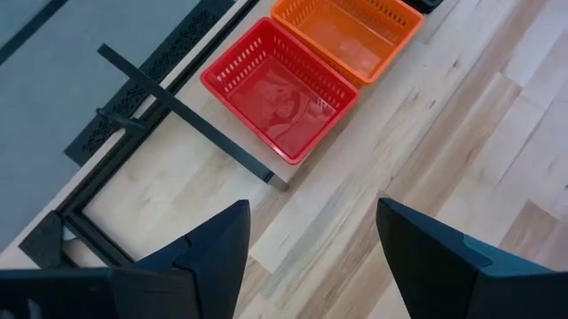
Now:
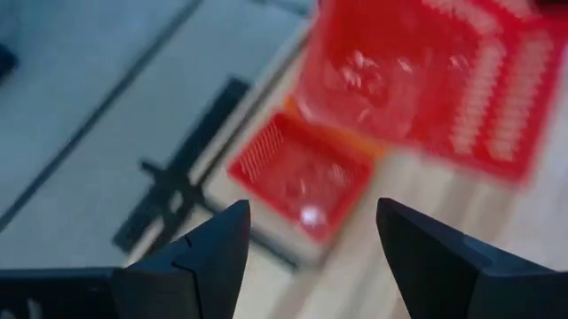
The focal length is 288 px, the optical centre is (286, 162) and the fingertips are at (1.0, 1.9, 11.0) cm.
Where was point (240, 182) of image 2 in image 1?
[215, 93]
